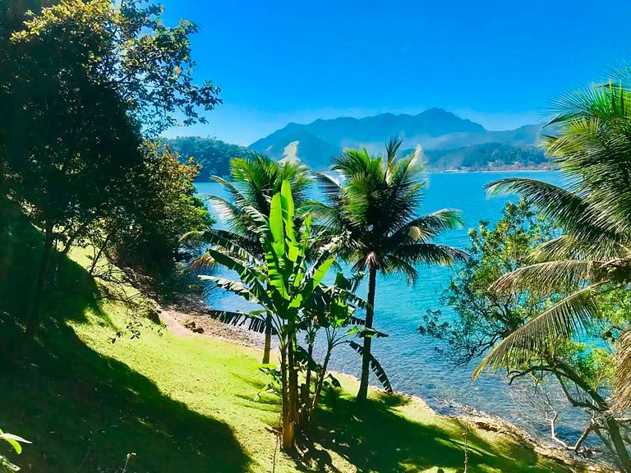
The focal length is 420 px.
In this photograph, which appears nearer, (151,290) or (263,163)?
(151,290)

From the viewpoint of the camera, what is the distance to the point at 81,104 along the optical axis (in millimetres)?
8344

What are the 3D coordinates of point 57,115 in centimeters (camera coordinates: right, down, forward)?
(-499, -234, 816)

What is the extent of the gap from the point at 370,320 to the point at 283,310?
6.56m

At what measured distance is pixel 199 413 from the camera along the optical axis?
10102 mm

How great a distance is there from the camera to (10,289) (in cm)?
1091

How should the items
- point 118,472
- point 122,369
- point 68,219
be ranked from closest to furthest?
point 118,472 → point 68,219 → point 122,369

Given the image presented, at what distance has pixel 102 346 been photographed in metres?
12.1

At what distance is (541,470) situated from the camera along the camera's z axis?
11.6 meters

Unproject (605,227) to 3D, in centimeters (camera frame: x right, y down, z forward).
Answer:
(558, -17, 813)

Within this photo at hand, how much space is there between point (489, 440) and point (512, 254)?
20.3 feet

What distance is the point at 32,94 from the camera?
25.7 feet

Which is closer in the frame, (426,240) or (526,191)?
(526,191)

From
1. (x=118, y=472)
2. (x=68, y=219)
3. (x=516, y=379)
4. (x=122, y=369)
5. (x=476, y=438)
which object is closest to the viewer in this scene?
(x=118, y=472)

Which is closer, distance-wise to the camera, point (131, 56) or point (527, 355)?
point (131, 56)

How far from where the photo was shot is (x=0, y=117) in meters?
7.73

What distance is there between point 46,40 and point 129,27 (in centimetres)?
176

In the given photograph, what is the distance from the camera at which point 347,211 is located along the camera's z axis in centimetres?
1497

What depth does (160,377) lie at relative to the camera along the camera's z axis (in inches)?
469

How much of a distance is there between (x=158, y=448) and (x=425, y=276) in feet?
116

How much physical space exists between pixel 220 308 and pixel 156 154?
76.1 feet

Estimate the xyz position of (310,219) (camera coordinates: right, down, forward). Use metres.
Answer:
(-0.13, -0.41, 10.24)

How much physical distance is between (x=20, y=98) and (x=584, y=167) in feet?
33.2
